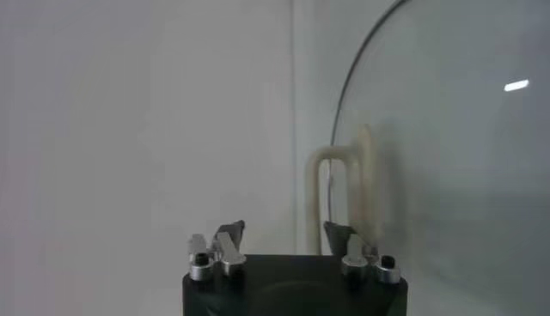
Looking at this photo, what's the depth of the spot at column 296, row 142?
21.5 inches

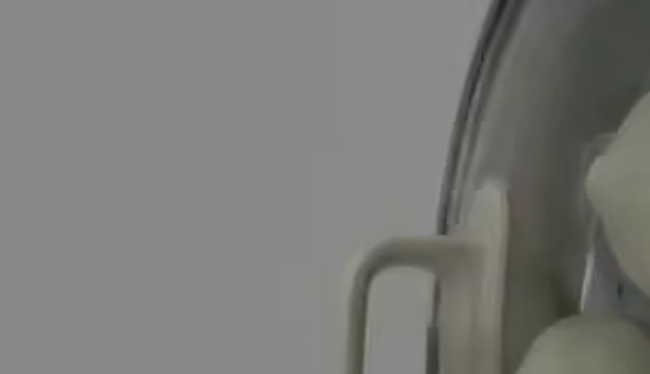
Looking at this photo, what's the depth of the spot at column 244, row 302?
20.6 inches

